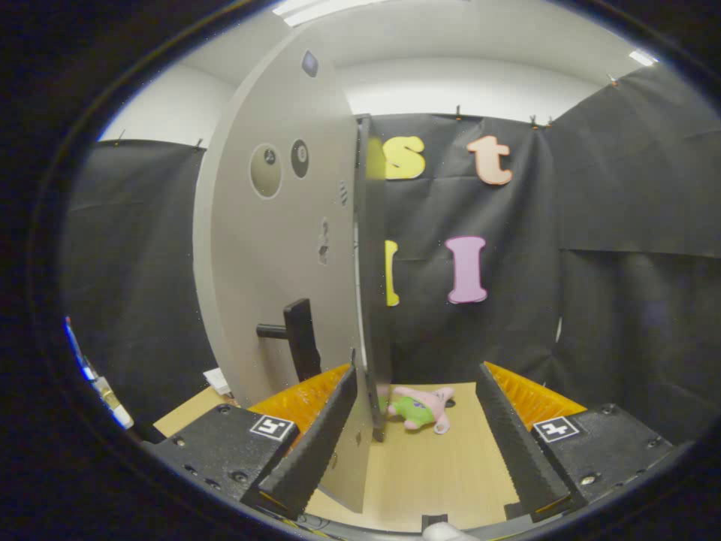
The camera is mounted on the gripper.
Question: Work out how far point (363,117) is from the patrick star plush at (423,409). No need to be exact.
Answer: 93 centimeters

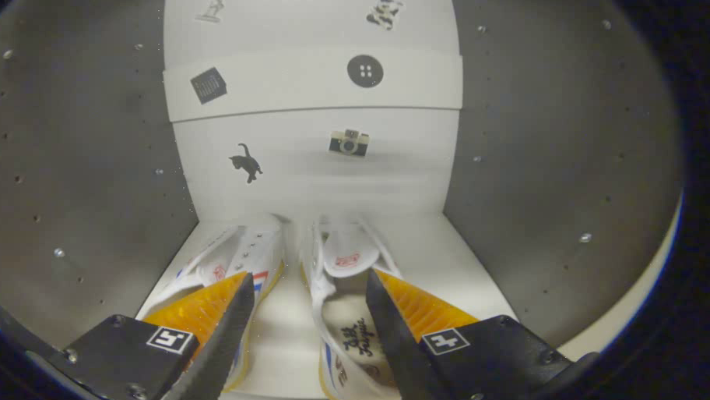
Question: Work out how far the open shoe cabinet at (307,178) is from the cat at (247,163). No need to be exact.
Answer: 8 centimeters

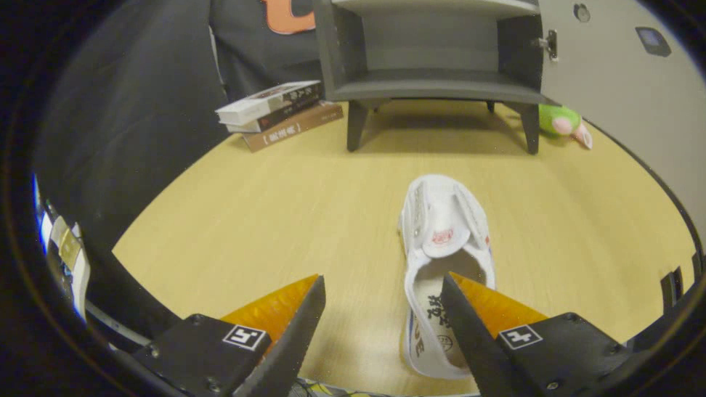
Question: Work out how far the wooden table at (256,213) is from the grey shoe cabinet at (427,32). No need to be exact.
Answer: 60 centimeters

